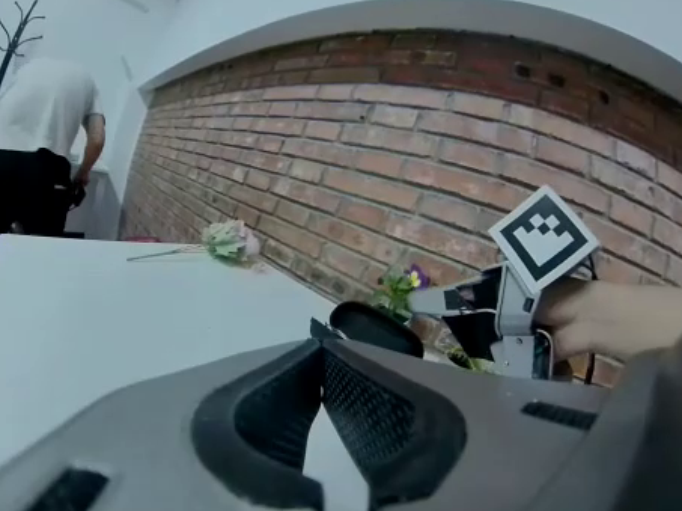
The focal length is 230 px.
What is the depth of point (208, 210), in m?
0.820
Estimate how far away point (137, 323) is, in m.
0.231
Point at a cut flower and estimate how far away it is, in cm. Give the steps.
Position in the image: (232, 240)
Edge pixels: (202, 242), (258, 242)
Apparent size = 258 - 202 = 56 px
Real size ≈ 13.9 cm
Distance from the camera = focal length · real size / apparent size = 230 · 13.9 / 56 = 57.1 cm
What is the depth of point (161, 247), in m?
0.463
